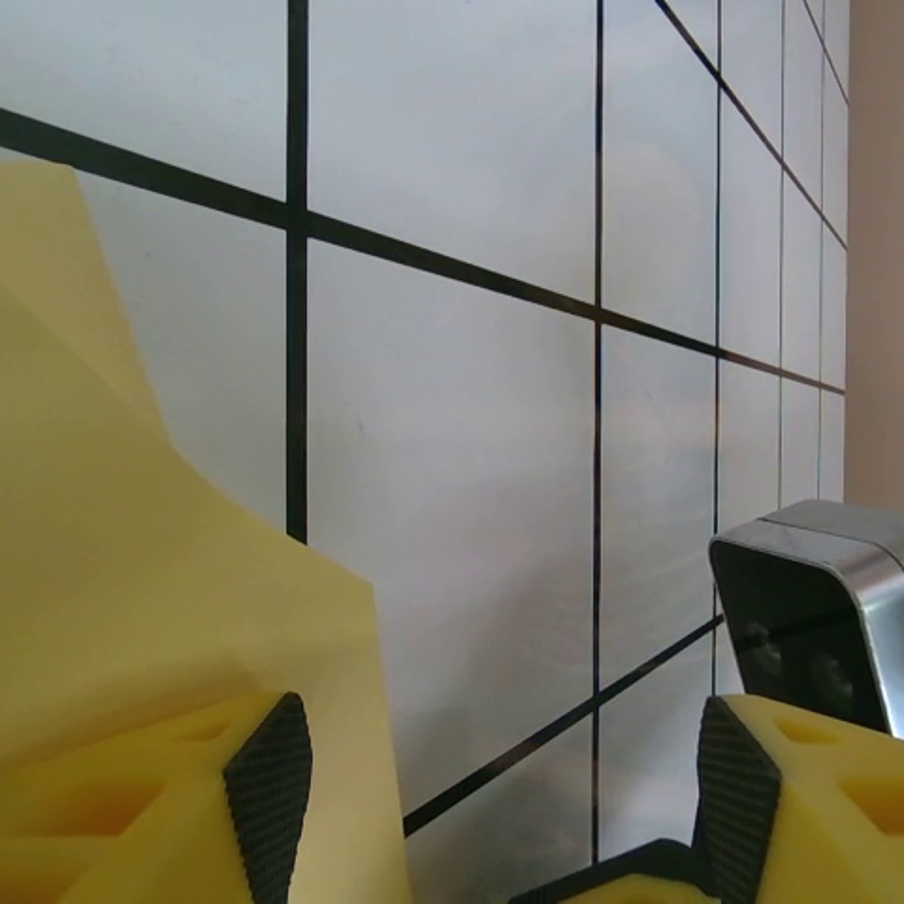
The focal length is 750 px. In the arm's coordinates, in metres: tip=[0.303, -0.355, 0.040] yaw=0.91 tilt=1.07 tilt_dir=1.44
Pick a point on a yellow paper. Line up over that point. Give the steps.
Yellow paper: at (78, 582)
Where the gripper would land: (314, 684)
Offset right in the picture ≈ -0.035 m
Offset up in the picture ≈ 0.019 m
Picture right, in the arm's axes = (cos(yaw), sin(yaw)) = (cos(0.91), sin(0.91)) = (0.614, 0.790)
Picture up, in the arm's axes = (-sin(yaw), cos(yaw)) = (-0.790, 0.614)
Move = offset right * picture right + offset up * picture up = -0.035 * (0.614, 0.790) + 0.019 * (-0.790, 0.614) = (-0.037, -0.016) m
Goal = tip + move = (0.303, -0.355) + (-0.037, -0.016) = (0.266, -0.371) m
Length of the move = sqrt((-0.037)^2 + (-0.016)^2) = 0.040 m
Already lined up (within 0.02 m)? 0.040 >= 0.02, so no
